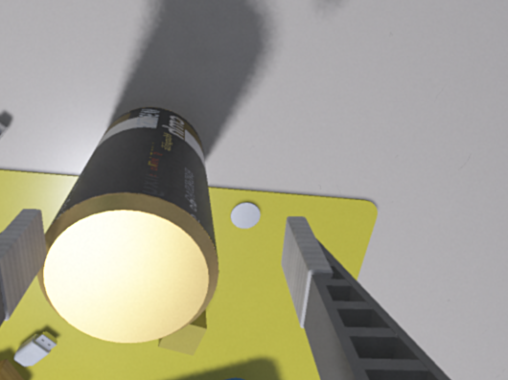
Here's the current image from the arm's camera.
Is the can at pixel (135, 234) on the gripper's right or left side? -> left
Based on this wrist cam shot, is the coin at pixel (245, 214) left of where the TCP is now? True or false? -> false
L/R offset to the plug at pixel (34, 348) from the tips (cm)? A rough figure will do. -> left: 11 cm
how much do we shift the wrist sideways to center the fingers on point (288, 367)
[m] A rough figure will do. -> right: 0.08 m
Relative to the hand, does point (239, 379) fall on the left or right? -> right
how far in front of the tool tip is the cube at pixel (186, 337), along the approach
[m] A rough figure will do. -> around 0.10 m
